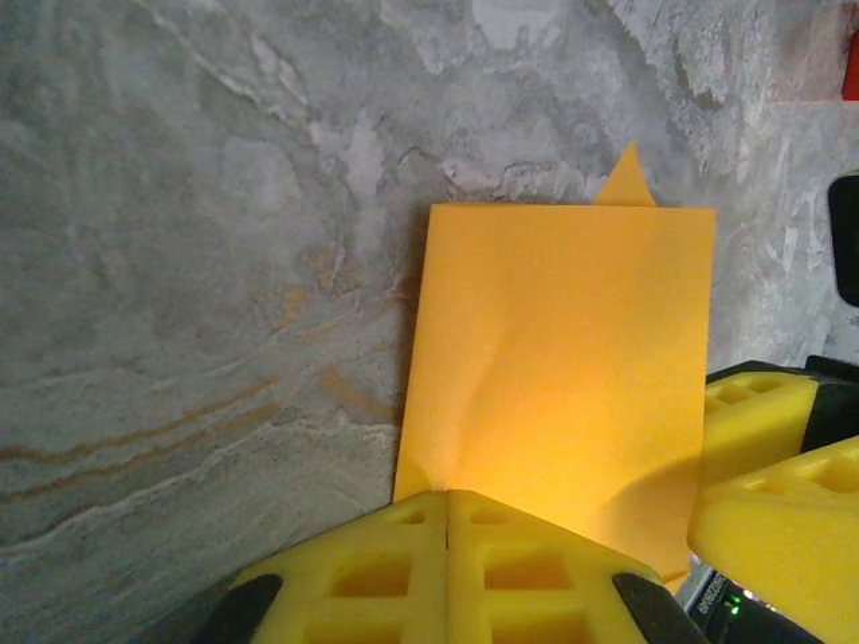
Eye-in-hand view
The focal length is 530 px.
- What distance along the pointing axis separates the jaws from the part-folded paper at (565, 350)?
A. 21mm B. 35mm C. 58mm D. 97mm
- A
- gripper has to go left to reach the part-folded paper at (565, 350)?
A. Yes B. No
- B
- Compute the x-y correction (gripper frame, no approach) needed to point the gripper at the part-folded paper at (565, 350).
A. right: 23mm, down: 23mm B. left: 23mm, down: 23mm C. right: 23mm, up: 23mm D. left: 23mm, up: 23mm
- C
